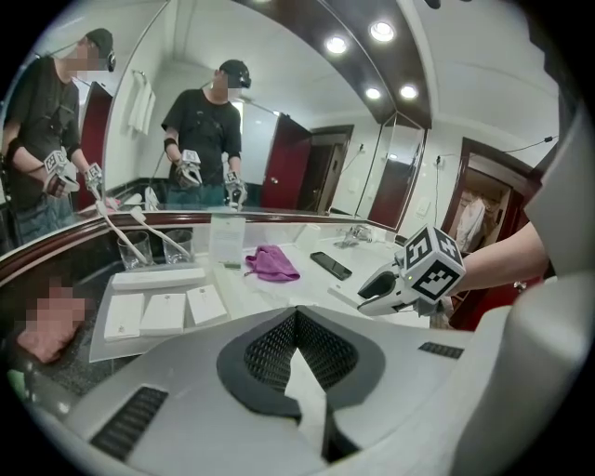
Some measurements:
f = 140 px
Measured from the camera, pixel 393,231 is 1161 millimeters away.
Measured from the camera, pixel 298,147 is 1819 millimeters away.
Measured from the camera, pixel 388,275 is 237 millimeters away.
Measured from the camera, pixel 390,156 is 1125 millimeters away.
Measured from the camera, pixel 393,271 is 228 millimeters away.
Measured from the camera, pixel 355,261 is 626 millimeters away.
